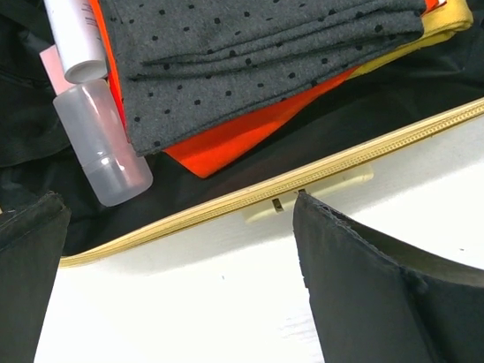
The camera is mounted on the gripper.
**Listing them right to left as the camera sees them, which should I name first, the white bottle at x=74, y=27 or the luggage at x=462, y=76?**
The luggage.

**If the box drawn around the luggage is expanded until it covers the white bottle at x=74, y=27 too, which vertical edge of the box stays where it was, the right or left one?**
Right.

